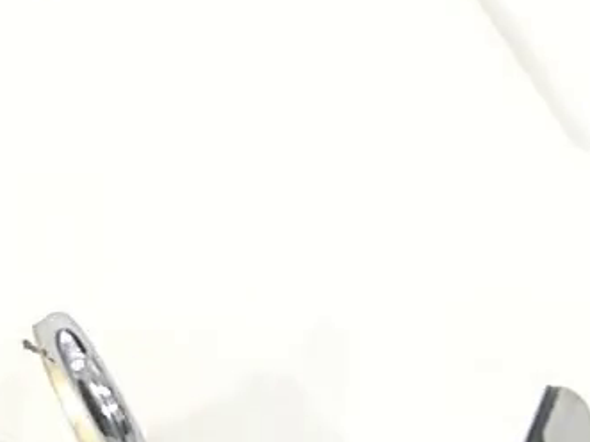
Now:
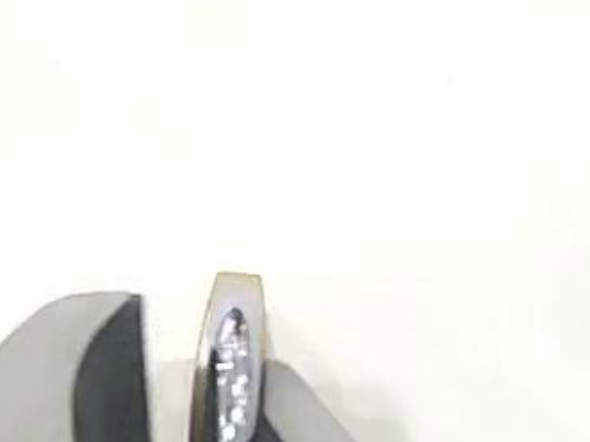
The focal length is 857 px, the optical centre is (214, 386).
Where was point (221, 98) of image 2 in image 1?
[112, 151]
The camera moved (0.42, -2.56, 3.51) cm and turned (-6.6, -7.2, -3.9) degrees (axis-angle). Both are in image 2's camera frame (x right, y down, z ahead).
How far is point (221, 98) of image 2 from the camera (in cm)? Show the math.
Same point in image 1: (112, 151)
Lens distortion: small
With the camera's turn undone = (112, 151) rotated by (6.6, 7.2, 3.9) degrees = (238, 40)
Shift in y = 40 - 98 = -58 px
Pixels from centre = 40 - 386 = -346 px
Depth = (focal length · move down - pixels from centre · move ahead) / shift = (857 · (-2.56) - (-346) · 3.51) / (-58) = (-2193.92 - (-1214.46)) / (-58) = -979.46 / (-58) = 16.9 cm
